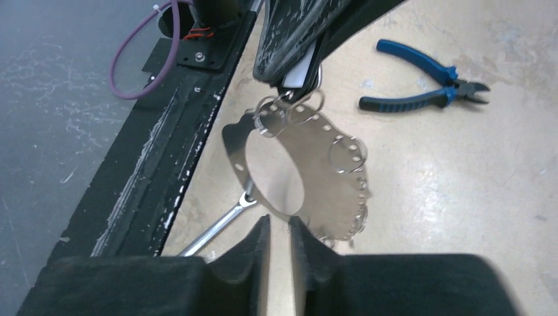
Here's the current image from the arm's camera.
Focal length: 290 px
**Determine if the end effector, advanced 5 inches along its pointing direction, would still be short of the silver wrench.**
Nope.

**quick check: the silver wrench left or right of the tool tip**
Left.

